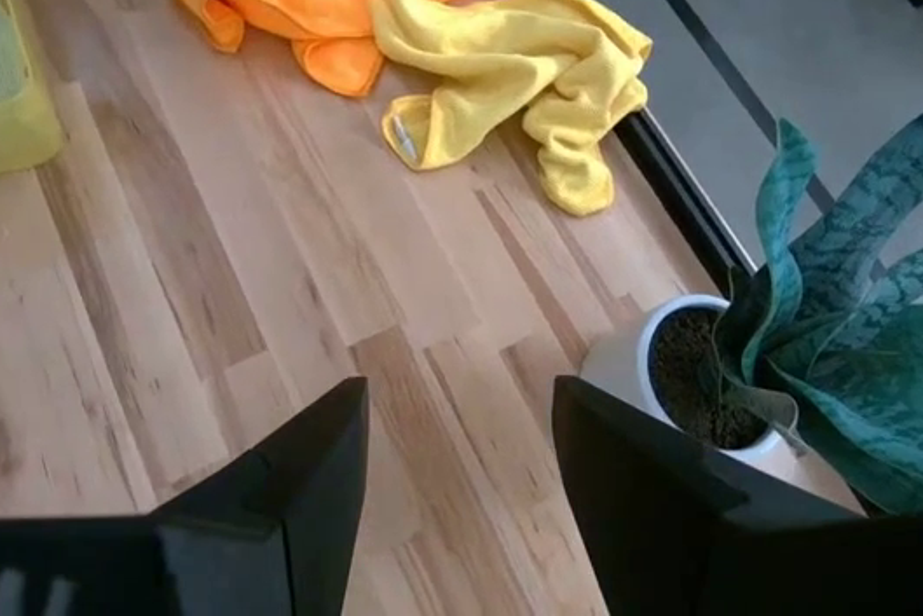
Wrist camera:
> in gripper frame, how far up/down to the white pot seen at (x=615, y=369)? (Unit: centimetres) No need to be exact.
10 centimetres down
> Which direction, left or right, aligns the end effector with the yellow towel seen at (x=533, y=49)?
right
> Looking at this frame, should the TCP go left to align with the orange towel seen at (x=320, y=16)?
yes
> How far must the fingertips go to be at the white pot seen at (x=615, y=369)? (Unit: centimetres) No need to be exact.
~26 centimetres
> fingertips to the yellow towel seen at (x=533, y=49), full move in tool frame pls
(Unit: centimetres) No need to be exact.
8 centimetres right, 8 centimetres up and 36 centimetres forward
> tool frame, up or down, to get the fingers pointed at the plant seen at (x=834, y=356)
down
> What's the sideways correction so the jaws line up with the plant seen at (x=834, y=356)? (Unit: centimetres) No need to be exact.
19 centimetres right
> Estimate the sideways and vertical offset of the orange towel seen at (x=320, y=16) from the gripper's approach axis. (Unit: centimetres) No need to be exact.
8 centimetres left and 11 centimetres up
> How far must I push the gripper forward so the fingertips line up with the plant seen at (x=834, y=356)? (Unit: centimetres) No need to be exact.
~14 centimetres
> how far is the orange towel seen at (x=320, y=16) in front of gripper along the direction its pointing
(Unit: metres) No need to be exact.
~0.37 metres
